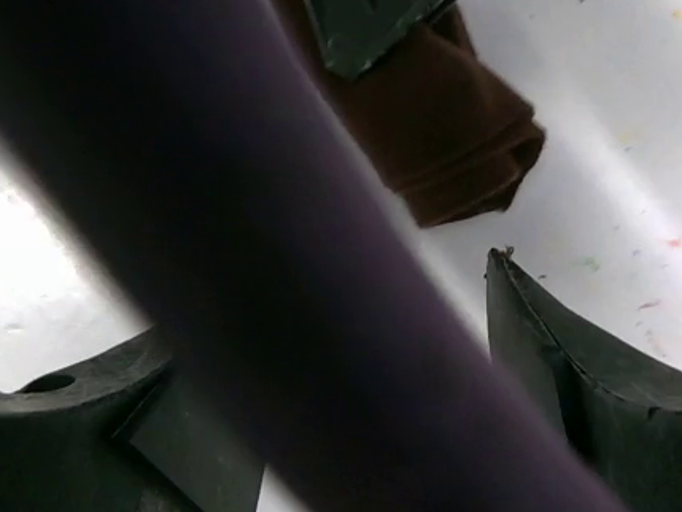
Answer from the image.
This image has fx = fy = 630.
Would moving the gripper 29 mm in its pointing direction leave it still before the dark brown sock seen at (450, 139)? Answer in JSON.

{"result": true}

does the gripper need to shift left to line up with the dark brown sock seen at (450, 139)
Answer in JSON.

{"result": false}

